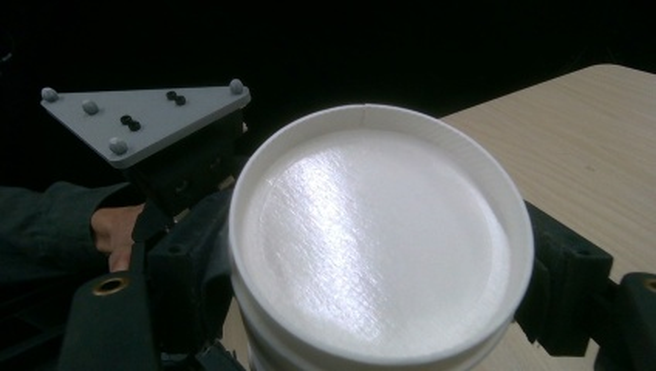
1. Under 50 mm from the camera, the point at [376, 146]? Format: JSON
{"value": false}
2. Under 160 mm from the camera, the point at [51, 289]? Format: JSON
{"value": false}
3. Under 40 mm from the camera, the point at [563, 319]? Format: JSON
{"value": false}
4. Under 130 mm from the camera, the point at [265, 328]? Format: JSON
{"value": true}
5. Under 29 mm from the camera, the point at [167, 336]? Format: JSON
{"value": false}
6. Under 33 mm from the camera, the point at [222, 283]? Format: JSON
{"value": false}
